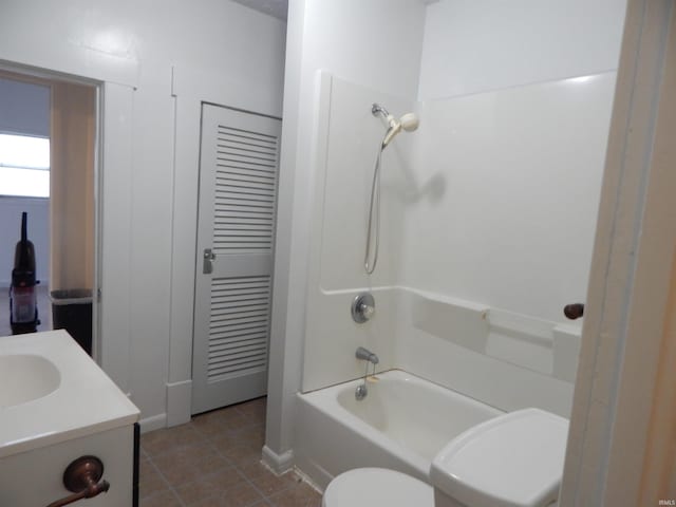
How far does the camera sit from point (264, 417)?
2652 millimetres

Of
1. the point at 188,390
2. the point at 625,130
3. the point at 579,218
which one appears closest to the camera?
the point at 625,130

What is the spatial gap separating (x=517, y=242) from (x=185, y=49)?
76.8 inches

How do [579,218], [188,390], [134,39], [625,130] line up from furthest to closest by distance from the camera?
[188,390]
[134,39]
[579,218]
[625,130]

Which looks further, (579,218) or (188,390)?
(188,390)

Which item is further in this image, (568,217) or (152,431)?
(152,431)

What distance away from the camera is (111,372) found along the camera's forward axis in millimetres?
2240

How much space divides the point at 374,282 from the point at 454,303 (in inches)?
16.8

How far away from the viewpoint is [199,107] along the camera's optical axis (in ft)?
7.68

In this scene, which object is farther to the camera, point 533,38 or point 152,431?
point 152,431

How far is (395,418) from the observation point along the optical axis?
229 cm

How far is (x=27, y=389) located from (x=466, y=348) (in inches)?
70.0

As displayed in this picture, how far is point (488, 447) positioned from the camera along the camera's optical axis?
3.66ft

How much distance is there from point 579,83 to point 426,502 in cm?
169

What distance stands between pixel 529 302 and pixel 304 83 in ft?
4.64

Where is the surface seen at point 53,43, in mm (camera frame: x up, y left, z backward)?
(922, 1251, -1887)

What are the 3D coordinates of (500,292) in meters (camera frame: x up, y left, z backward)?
(-0.18, -0.77, -2.03)

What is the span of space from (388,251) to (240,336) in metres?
1.12

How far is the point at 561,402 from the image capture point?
1.80m

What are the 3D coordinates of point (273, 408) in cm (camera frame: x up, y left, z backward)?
(-78, 33, -215)

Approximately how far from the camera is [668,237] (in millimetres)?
427

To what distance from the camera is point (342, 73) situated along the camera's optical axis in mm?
2049

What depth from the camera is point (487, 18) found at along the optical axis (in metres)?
2.08
